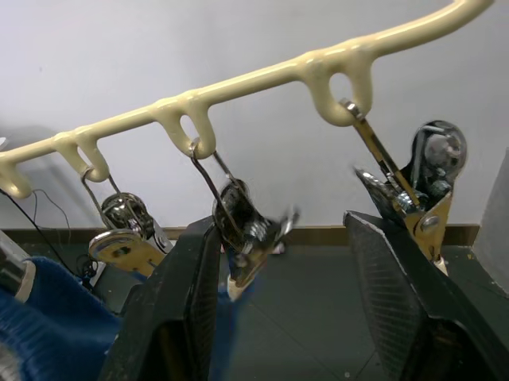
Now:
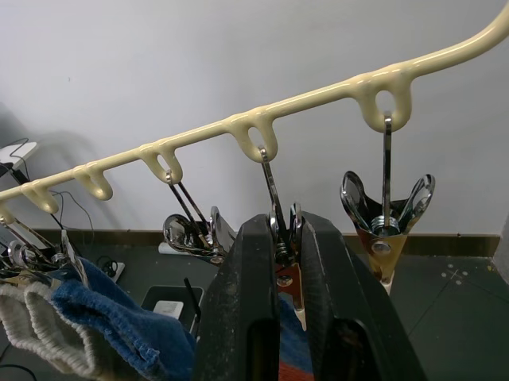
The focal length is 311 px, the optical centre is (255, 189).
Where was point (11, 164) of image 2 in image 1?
out of view
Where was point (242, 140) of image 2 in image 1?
moved
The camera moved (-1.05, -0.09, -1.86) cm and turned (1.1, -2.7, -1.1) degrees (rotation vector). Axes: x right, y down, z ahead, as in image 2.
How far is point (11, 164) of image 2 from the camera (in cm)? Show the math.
Match in image 1: out of view, so can't triangulate
Depth by eye ≈ 92.5 cm
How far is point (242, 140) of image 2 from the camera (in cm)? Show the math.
Match in image 1: it moved, so can't triangulate
Depth by eye ≈ 11.9 cm
